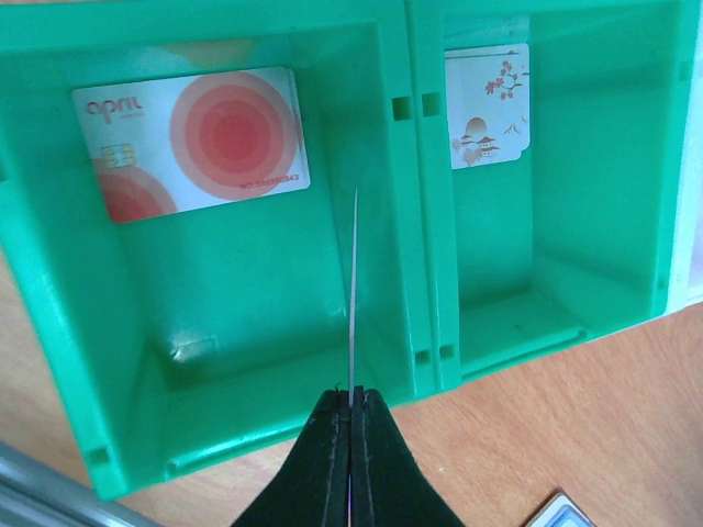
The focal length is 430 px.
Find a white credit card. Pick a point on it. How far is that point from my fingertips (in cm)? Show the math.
Where the fingertips would meet: at (350, 412), depth ≈ 9.5 cm
White credit card: at (487, 77), depth ≈ 21.7 cm
Ahead = object depth - fingertip depth = 21.7 - 9.5 = 12.2 cm
Right of the fingertips ≈ 7.0 cm
Down from the fingertips ≈ -12.7 cm
Straight-line distance = √(ahead² + right² + down²) = √(12.2² + 7.0² + (-12.7)²) = 19.0 cm
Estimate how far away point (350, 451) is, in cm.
7.0
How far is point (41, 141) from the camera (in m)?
0.12
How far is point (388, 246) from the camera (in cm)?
15.4
